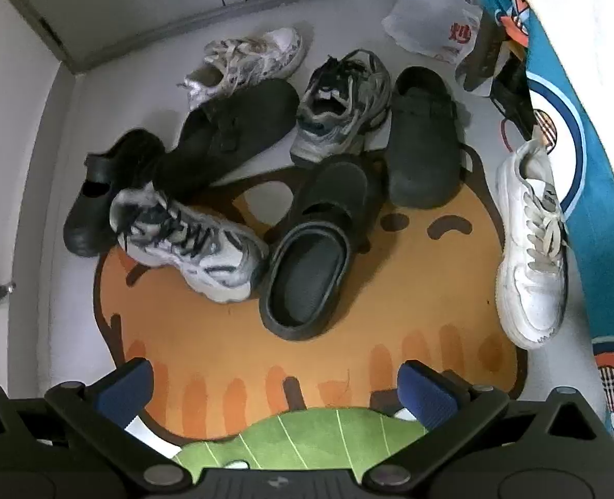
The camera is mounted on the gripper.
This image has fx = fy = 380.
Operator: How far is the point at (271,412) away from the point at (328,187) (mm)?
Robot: 301
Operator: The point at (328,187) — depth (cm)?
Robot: 48
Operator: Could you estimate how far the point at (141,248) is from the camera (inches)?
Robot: 19
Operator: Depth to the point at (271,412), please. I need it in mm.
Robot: 468
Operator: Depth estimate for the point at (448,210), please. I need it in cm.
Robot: 54
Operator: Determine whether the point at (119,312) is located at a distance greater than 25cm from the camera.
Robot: Yes.
